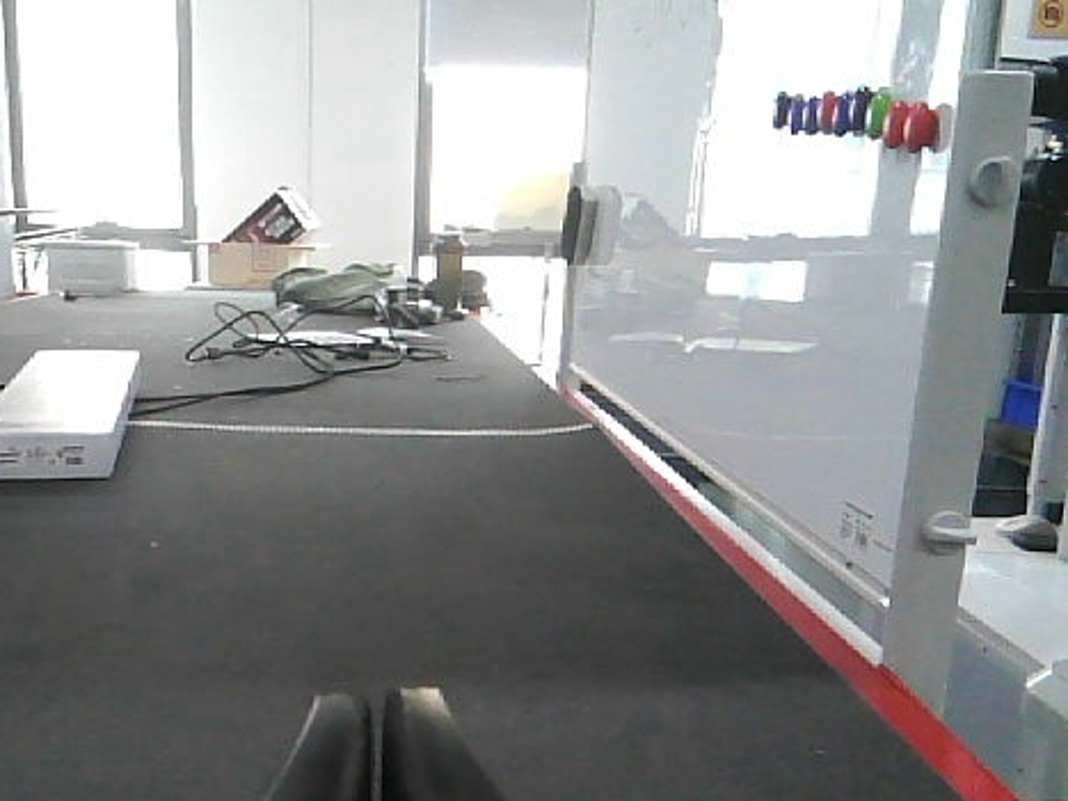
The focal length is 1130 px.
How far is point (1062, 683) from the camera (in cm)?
131.7
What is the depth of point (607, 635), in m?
0.72
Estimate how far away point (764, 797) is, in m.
0.53
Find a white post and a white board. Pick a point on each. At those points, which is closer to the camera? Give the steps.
White post: at (947, 394), depth: about 63.4 cm
White board: at (737, 371), depth: about 101.2 cm
Comparison: 63.4 < 101.2
Answer: white post
